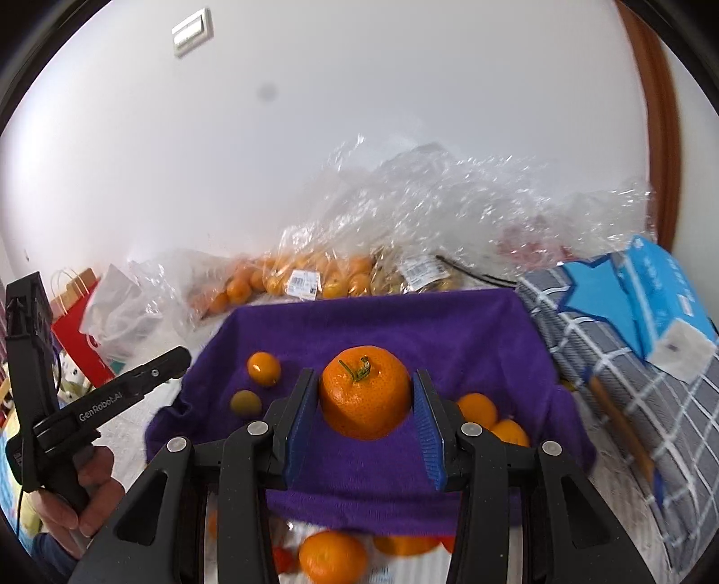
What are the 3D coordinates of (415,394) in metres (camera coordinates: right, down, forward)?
(0.020, 0.035, 0.106)

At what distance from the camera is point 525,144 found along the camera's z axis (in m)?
0.306

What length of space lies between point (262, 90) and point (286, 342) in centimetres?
38.0

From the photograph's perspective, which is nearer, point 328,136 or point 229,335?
point 229,335

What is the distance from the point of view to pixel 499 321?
0.782ft

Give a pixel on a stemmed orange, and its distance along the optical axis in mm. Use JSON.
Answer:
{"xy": [365, 392], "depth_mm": 103}

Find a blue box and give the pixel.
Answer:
(647,292)

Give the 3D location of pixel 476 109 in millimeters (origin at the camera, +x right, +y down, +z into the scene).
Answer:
(158, -276, 295)

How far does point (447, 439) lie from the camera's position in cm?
7.2

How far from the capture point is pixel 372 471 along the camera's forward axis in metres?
0.169

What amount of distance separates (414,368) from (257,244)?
35.8 cm

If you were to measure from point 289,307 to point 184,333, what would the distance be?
0.680 ft

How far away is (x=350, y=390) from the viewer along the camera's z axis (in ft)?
0.342

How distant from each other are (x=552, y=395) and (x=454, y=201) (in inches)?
10.79

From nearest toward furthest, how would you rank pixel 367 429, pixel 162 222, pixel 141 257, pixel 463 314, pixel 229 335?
pixel 367 429
pixel 463 314
pixel 229 335
pixel 162 222
pixel 141 257

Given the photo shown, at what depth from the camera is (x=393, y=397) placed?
0.340ft

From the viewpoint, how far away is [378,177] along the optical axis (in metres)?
0.364

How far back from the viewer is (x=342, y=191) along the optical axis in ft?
1.249

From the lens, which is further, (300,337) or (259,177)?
(259,177)

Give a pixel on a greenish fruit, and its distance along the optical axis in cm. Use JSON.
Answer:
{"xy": [246, 403], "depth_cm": 21.5}
